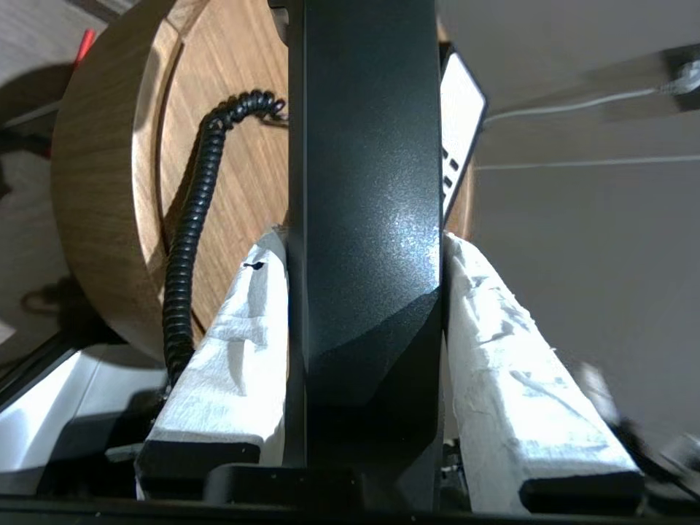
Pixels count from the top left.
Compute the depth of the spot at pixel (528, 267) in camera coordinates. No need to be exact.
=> 107 centimeters.
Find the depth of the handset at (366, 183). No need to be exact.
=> 9 centimeters.
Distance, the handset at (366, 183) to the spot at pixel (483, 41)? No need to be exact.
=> 68 centimeters.
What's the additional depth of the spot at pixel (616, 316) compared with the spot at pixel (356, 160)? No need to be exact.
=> 85 centimeters.
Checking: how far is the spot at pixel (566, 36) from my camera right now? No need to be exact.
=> 65 centimeters.
